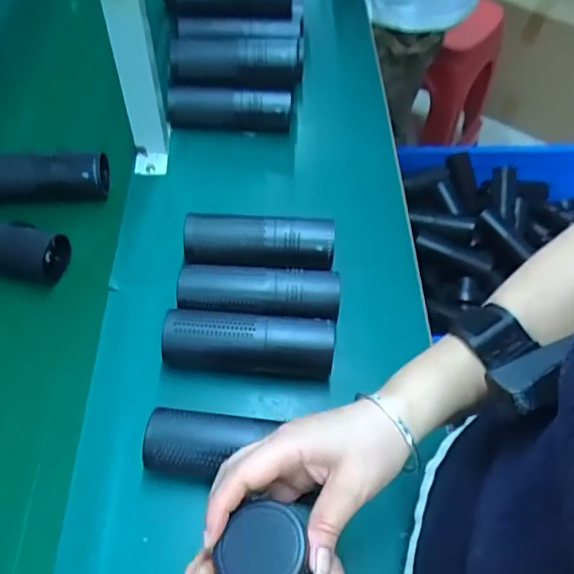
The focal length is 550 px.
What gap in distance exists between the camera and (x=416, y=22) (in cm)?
109.1

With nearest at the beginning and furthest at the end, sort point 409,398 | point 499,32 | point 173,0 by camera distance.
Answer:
point 409,398 < point 173,0 < point 499,32

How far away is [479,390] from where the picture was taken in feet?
1.125

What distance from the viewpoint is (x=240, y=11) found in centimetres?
76.3

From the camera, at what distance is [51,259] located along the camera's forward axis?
60.4 cm

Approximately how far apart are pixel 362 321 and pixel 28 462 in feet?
1.544

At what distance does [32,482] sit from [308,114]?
60.9cm

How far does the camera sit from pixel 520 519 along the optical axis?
26.7 cm

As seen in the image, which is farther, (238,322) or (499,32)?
(499,32)

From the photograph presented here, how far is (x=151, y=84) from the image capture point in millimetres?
654

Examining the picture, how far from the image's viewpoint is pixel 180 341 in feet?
1.711

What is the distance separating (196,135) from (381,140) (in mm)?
256

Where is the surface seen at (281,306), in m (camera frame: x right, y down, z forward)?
(-0.006, 0.020, 0.553)

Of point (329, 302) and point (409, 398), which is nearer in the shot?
point (409, 398)

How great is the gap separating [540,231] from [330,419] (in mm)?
1123

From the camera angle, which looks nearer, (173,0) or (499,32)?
(173,0)

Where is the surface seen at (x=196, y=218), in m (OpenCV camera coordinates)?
(-0.102, -0.077, 0.616)

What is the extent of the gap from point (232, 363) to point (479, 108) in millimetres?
1714

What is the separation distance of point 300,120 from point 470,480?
0.568 metres

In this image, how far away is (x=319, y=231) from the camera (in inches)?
23.66

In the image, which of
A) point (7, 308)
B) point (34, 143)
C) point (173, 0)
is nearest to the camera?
point (7, 308)

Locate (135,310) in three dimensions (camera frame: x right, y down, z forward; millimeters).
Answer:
(-162, 26, 587)

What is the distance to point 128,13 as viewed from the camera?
56.9 cm
